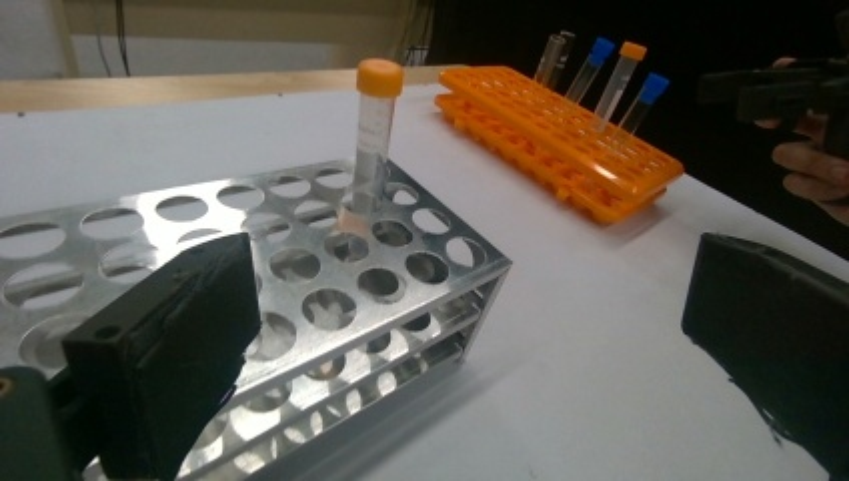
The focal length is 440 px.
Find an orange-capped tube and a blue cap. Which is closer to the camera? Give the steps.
Orange-capped tube: at (379, 73), depth ≈ 18.8 cm
Blue cap: at (655, 85), depth ≈ 33.5 cm
Depths: 18.8 < 33.5
Closer to the camera: orange-capped tube
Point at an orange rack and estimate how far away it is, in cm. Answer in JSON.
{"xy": [603, 171], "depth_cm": 36.8}
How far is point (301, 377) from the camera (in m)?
0.158
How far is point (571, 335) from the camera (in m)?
0.276
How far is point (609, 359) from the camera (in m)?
0.268
